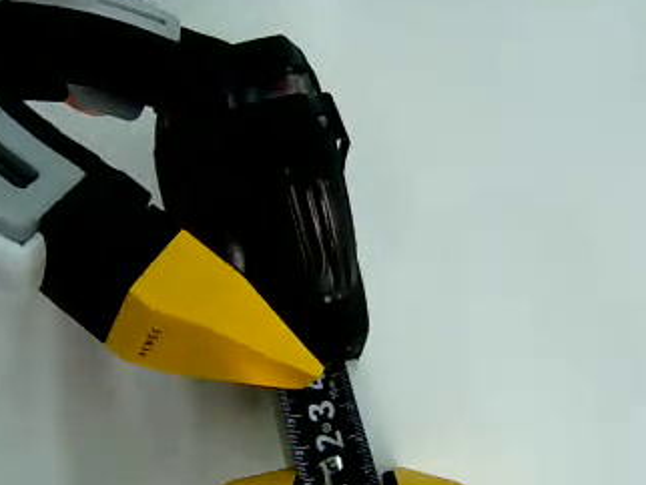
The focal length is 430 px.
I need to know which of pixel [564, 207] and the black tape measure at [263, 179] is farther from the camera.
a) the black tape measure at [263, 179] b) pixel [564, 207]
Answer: b
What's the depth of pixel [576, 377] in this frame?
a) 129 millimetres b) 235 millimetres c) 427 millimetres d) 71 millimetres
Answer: a
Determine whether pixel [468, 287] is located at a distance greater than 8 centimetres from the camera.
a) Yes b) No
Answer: a
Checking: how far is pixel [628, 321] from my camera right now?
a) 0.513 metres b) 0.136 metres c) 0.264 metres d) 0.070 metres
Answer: b
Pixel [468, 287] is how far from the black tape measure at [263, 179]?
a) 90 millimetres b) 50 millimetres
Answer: a
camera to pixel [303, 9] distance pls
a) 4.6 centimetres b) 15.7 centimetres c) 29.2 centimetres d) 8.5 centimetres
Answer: c
